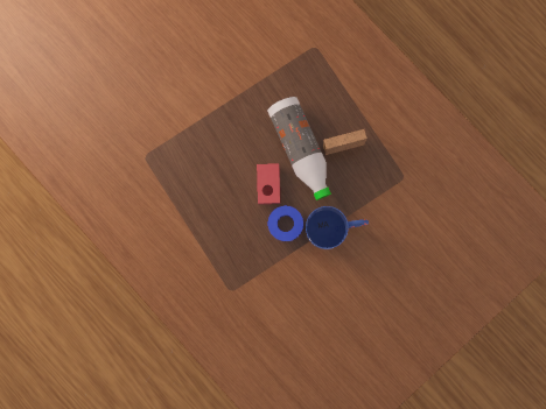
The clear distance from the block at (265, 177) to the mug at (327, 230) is 6 cm.
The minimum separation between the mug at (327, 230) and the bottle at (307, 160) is 2 cm.
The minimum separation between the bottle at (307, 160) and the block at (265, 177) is 2 cm.
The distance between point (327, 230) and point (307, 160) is 14 cm.
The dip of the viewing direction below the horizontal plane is 83°.
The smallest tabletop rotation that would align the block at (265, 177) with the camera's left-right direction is 88°.
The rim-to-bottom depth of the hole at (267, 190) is 2 cm.
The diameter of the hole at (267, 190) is 2 cm.
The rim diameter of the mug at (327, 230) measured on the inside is 7 cm.
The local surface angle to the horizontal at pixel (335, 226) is 0°.
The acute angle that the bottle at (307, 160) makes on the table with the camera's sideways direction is 67°.
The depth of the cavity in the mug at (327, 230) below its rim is 6 cm.
